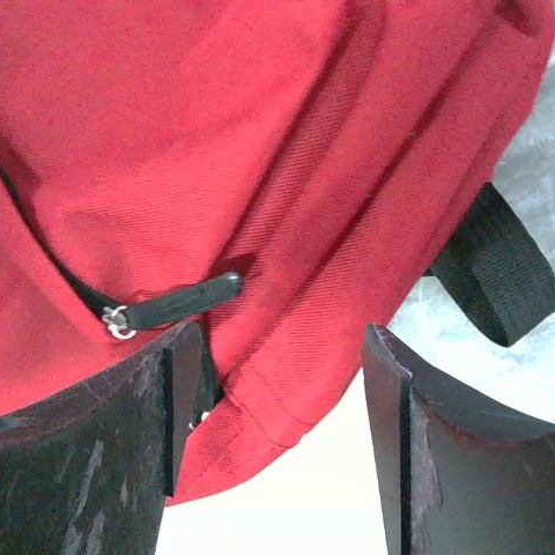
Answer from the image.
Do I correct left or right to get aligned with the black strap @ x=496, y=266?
right
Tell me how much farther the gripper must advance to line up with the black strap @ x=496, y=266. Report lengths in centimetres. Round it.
roughly 4 cm
